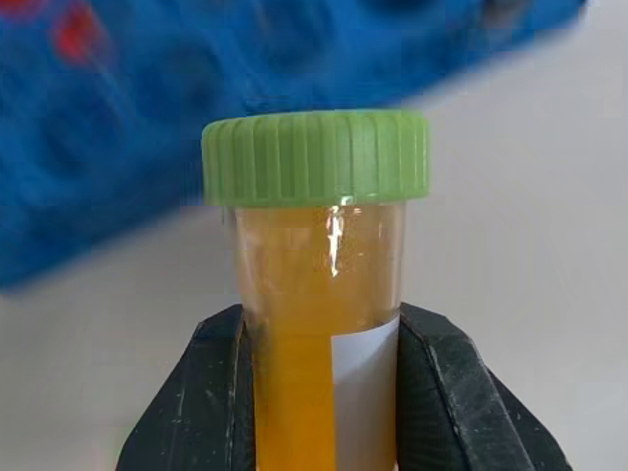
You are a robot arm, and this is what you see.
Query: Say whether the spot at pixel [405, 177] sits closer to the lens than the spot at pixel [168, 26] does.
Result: yes
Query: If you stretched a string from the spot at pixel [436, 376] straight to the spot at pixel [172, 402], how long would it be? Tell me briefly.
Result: approx 3.5 centimetres
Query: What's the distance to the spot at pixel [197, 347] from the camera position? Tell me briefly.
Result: Roughly 7.9 centimetres.
